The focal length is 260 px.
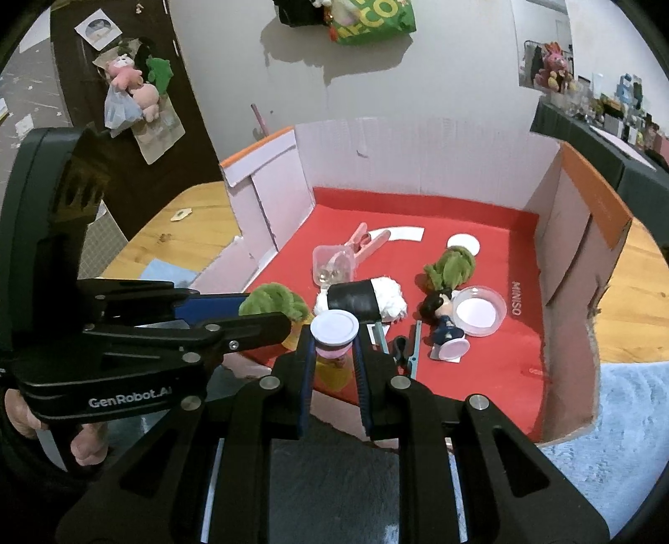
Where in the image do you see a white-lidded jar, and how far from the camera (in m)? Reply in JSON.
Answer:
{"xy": [335, 332], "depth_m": 0.108}

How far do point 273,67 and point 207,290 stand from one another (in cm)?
129.9

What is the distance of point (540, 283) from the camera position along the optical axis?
0.549 ft

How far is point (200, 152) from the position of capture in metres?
1.387

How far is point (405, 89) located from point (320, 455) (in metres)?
1.216

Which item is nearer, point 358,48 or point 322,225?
point 322,225

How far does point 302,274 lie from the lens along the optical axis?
0.238 meters

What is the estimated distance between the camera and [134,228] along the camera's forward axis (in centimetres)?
105.1

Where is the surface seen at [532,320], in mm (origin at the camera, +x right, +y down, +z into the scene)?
(150, 40, 148)

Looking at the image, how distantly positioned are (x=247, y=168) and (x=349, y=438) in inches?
8.85

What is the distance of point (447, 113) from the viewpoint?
0.905m

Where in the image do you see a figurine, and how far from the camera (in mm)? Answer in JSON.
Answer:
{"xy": [444, 318], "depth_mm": 155}

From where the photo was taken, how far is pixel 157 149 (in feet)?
3.524

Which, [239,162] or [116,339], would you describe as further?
[239,162]

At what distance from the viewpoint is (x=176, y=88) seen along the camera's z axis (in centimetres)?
105.2

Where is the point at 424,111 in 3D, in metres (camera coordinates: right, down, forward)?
(0.404, -0.686, 0.940)

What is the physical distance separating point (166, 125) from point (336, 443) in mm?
1616

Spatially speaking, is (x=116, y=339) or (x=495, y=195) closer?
(x=116, y=339)

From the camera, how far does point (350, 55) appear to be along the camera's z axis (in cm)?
85.0
